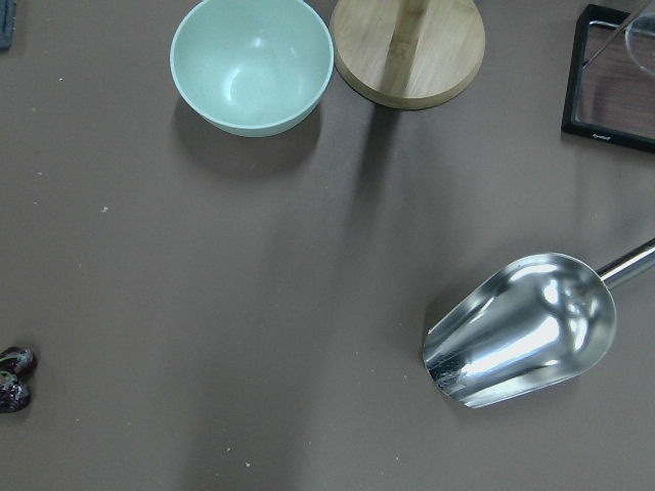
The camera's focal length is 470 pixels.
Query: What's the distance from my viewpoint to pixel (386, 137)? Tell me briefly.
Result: By my estimate, pixel (386, 137) is 437 millimetres from the camera.
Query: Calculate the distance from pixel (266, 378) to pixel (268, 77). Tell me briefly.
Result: The straight-line distance between pixel (266, 378) and pixel (268, 77) is 270 millimetres.
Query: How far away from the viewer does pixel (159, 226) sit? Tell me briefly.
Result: The range from the camera to pixel (159, 226) is 413 millimetres.
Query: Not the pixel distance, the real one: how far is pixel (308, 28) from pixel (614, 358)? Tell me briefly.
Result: The 3D distance between pixel (308, 28) and pixel (614, 358) comes to 383 millimetres.
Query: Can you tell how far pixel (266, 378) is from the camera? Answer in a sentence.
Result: Seen from the camera, pixel (266, 378) lies at a depth of 386 millimetres.
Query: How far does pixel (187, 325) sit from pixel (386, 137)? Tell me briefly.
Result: The distance of pixel (386, 137) from pixel (187, 325) is about 242 millimetres.
